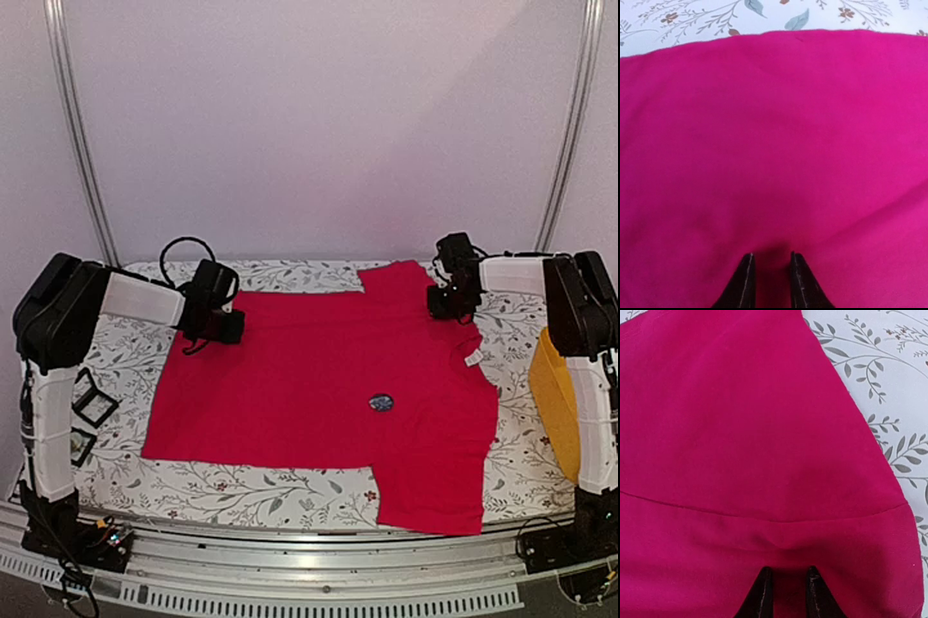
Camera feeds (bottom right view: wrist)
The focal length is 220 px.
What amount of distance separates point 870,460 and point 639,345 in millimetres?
162

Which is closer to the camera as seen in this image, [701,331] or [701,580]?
[701,580]

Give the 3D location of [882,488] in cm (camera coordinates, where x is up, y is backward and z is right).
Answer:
(-1.1, -9.0, 4.9)

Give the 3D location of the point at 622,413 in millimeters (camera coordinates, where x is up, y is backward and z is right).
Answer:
(31, -109, -93)

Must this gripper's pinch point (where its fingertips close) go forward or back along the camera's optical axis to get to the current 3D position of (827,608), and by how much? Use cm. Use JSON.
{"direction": "back", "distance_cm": 3.4}

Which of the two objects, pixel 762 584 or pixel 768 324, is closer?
pixel 762 584

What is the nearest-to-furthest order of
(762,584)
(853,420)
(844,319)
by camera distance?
(762,584) < (853,420) < (844,319)

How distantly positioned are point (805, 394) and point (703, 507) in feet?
0.24

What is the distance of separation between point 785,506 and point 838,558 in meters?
0.03

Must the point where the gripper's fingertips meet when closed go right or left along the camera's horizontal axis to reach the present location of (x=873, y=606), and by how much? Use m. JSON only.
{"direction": "right", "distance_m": 0.039}

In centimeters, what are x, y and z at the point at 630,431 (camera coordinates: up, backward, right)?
(1.8, -10.7, -8.3)

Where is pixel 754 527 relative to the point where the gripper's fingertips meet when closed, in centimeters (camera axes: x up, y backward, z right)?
(2.4, 0.0, -1.5)

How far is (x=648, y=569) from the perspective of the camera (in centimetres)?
9.4

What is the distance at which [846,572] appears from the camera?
85mm

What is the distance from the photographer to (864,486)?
9.2cm

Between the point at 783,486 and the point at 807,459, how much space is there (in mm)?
16

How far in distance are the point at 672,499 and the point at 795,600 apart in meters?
0.08

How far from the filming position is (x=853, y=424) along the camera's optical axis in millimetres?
98

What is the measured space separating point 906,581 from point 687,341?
0.18m

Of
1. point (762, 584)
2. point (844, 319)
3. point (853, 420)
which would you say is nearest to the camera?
point (762, 584)

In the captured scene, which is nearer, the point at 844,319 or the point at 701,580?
the point at 701,580

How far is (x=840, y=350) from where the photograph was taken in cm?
11.5

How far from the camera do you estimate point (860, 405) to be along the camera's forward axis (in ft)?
0.35

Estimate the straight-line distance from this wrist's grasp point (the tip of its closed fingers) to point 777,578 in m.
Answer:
0.007

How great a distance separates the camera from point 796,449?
0.322 ft

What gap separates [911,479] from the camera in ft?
0.33

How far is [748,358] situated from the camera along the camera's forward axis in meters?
0.11
